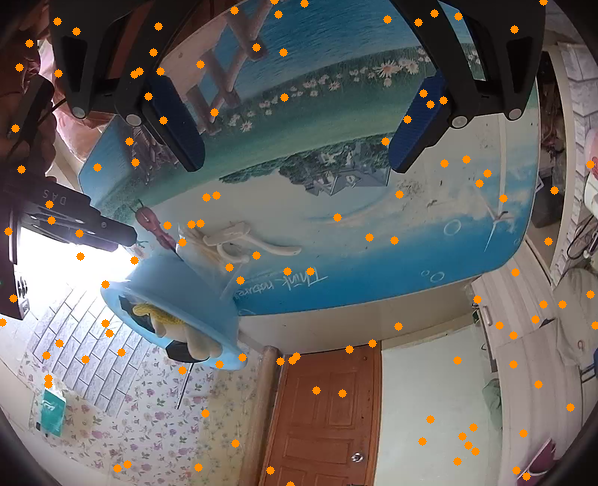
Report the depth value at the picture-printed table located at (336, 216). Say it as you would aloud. Twenty-one centimetres.
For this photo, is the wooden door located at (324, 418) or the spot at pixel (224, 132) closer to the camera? The spot at pixel (224, 132).
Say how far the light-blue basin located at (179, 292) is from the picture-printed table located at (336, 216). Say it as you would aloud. Twenty centimetres.
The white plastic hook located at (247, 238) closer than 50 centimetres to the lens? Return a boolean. True
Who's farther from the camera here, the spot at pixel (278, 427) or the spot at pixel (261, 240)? The spot at pixel (278, 427).
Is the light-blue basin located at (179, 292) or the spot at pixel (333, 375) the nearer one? The light-blue basin located at (179, 292).
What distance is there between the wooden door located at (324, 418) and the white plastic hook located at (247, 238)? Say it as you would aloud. One hundred sixty-five centimetres.
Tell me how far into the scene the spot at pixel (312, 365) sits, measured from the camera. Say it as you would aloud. One hundred sixty-five centimetres.
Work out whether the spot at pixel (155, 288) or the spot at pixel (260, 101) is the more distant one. The spot at pixel (155, 288).
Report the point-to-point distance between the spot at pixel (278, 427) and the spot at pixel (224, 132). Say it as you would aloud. One hundred ninety-eight centimetres.
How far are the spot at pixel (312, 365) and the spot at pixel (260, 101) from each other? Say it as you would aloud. One hundred ninety centimetres.
